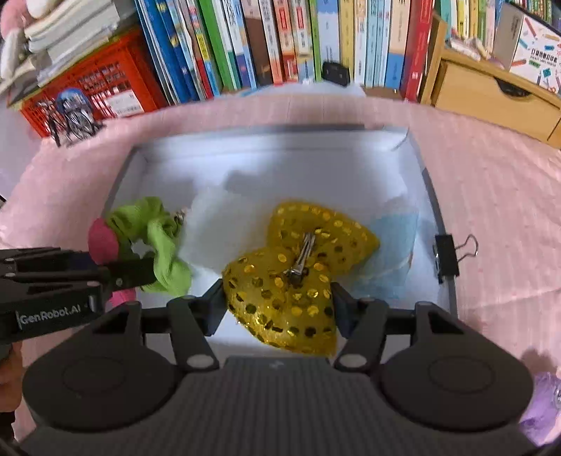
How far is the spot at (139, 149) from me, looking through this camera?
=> 0.259 m
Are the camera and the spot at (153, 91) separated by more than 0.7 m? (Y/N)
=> N
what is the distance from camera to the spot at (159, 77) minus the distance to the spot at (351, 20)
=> 0.056 m
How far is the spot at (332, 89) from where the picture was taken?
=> 0.318 m
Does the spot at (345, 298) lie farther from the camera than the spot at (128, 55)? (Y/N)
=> N
